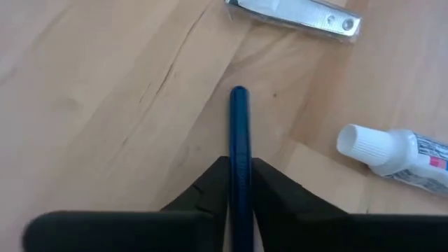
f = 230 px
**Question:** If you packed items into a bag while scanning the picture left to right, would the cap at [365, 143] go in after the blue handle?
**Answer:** yes

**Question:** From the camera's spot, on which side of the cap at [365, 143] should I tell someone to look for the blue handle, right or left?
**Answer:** left

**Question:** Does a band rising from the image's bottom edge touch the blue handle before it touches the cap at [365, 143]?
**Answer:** yes

